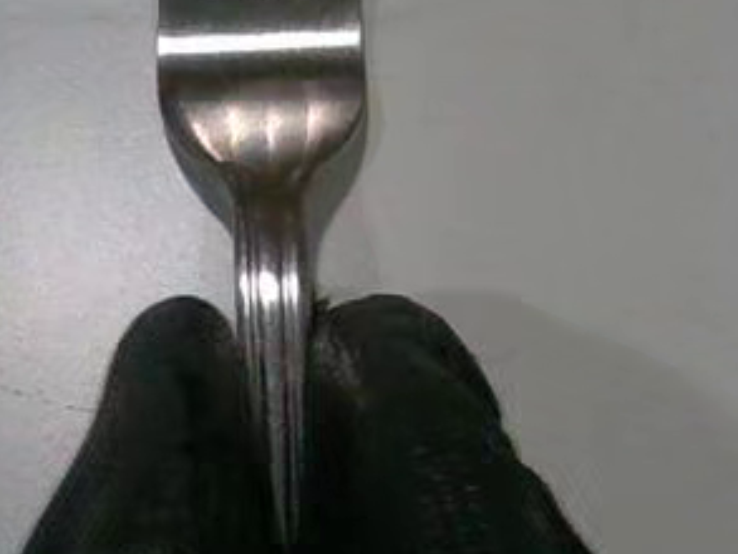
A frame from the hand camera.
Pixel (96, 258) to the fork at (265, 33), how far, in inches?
1.2

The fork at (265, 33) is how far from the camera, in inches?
4.2

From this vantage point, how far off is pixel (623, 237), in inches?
4.7

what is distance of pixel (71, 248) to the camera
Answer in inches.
4.5

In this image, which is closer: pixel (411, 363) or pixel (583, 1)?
pixel (411, 363)

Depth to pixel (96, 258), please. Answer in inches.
4.5

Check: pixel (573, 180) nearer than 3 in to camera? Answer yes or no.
no

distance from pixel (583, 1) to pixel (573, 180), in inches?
0.9

